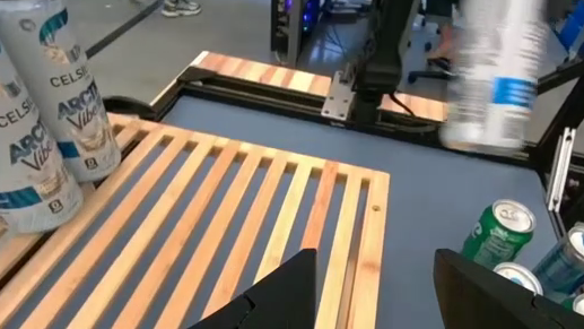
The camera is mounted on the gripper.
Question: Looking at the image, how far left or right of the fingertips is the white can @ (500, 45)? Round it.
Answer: right by 10 cm

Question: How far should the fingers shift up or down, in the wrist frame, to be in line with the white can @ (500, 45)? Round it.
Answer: up by 7 cm

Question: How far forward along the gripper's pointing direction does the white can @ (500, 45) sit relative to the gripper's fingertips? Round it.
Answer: 17 cm

